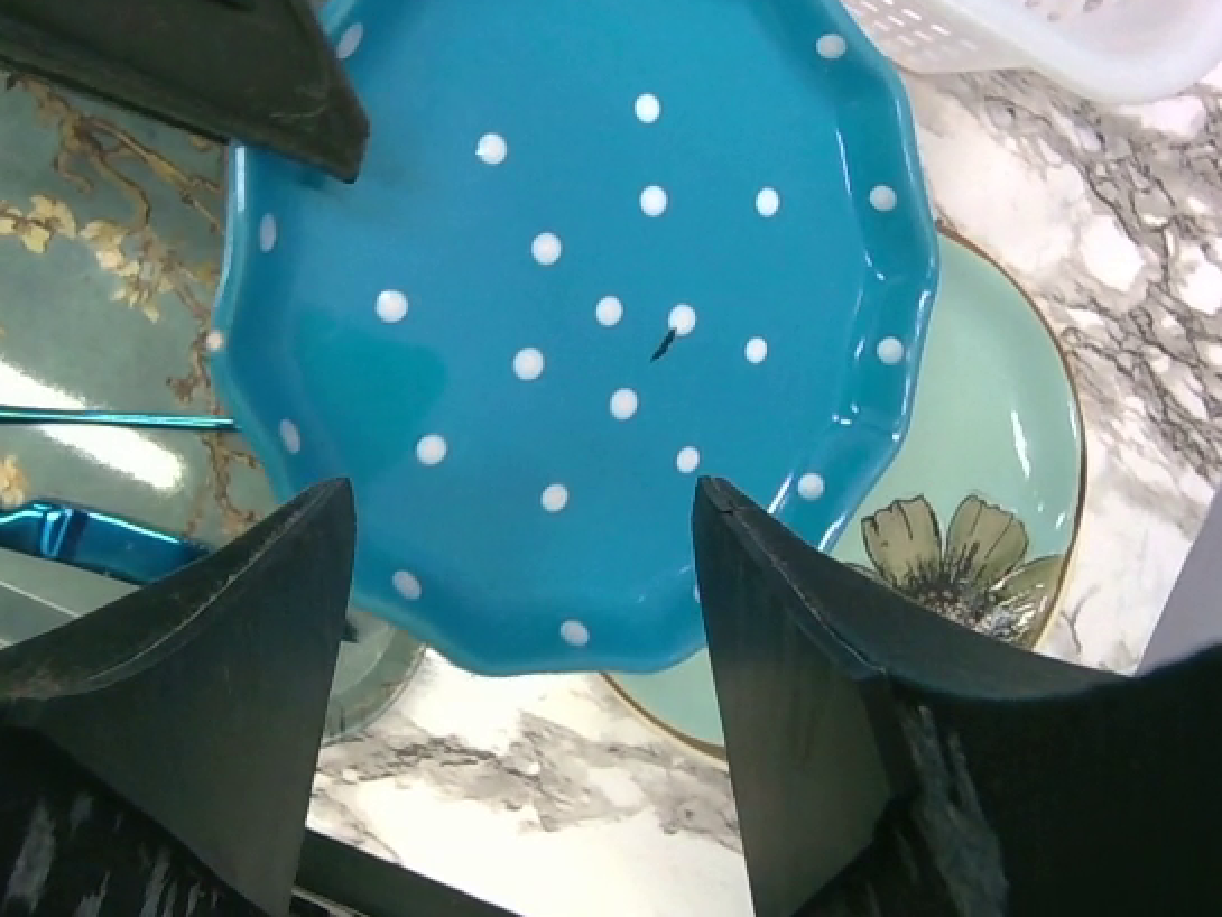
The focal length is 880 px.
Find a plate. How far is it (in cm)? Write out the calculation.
Pixel: (624, 261)
Edges: (277, 488), (867, 42)
Span in pixels = √((867 - 277)² + (488 - 42)²) = 740 px
True span ≈ 18.1 cm
Distance = focal length × true span / span in pixels = 880 × 18.1 / 740 = 21.5 cm
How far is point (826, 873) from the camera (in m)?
0.08
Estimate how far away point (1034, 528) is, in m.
0.32
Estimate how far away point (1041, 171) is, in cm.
34.9
